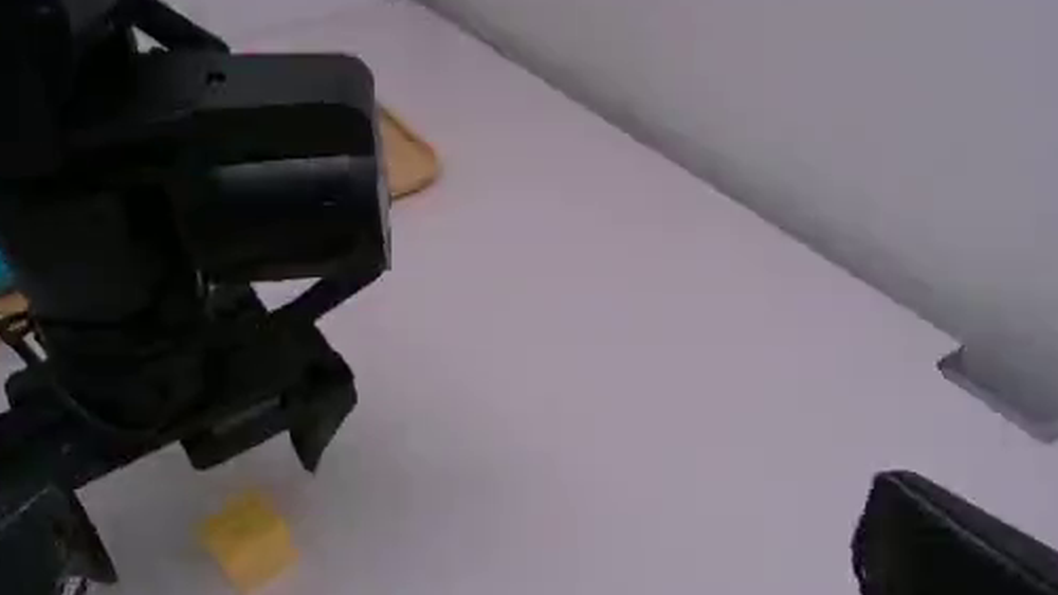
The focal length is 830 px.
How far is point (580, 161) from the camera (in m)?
0.655
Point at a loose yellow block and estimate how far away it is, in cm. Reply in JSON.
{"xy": [246, 538], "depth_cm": 37.0}
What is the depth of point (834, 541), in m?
0.370
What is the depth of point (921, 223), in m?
0.495
